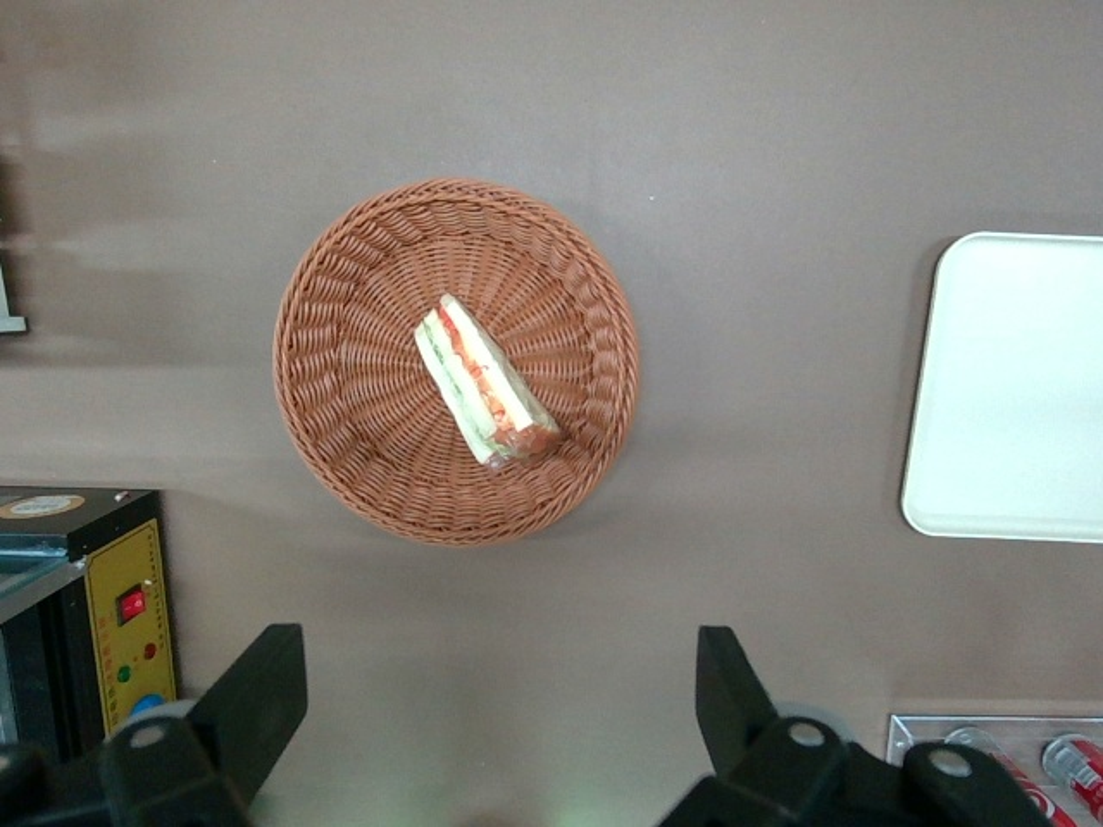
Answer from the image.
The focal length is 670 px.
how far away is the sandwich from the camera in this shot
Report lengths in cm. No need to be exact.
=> 49 centimeters
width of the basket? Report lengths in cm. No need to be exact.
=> 29 centimeters
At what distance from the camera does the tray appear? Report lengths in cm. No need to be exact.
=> 58 centimeters
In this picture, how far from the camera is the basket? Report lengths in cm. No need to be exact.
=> 56 centimeters
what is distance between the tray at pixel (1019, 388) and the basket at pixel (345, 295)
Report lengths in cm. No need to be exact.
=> 58 centimeters
